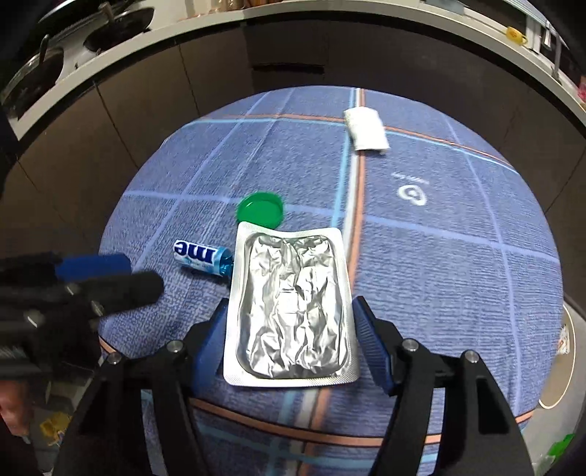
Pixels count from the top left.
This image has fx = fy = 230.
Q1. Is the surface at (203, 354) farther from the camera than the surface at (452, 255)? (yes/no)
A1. No.

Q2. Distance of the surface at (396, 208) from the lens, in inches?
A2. About 6.9in.

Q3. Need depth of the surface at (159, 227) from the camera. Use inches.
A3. About 7.1in.

